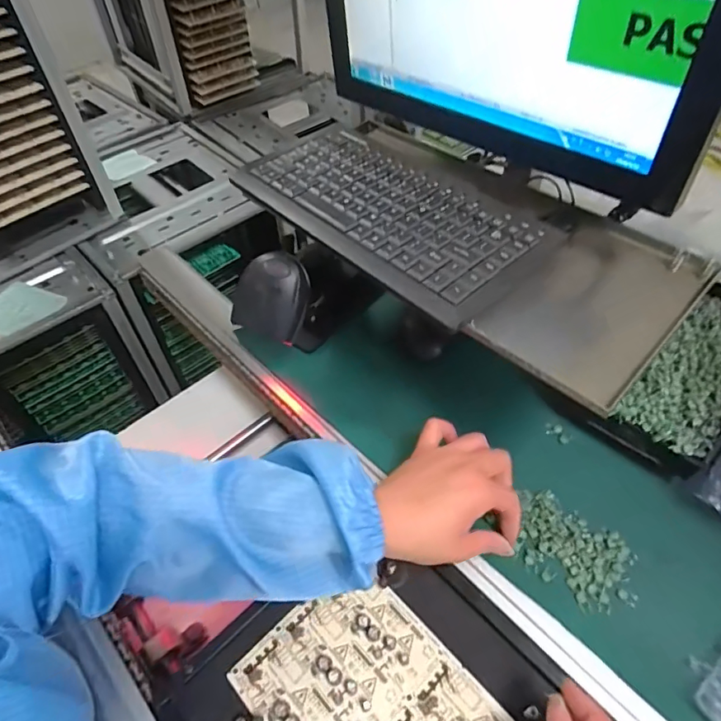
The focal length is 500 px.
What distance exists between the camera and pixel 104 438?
13.72 inches

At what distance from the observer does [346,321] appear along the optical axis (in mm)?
602

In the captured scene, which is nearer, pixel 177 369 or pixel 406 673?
pixel 406 673

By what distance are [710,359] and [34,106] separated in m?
0.837

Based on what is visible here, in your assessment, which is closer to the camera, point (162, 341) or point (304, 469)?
point (304, 469)

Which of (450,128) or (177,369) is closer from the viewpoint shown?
(450,128)

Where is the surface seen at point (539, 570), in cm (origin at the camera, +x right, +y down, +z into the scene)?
(15.1, 17.8, 42.0)

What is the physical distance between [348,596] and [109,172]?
2.913ft

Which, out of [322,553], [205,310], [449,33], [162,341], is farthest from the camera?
[162,341]

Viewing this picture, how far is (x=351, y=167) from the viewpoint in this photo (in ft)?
1.664

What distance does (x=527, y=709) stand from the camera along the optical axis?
0.359 m

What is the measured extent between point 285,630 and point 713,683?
0.324 m

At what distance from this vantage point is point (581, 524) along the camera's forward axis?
0.445m

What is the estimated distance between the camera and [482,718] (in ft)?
1.197

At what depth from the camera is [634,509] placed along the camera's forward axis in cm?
44.9

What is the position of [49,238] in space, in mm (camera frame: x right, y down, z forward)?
(-476, -186, 759)

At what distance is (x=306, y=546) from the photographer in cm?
36.3

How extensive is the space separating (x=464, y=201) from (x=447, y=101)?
87 millimetres

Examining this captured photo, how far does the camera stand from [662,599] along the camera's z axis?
0.410 m

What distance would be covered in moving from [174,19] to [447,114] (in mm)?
720

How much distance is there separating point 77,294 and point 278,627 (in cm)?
55.3

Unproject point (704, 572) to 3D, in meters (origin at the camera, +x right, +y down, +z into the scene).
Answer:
(0.287, 0.177, 0.415)

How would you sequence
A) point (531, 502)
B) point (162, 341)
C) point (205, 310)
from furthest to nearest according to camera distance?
1. point (162, 341)
2. point (205, 310)
3. point (531, 502)
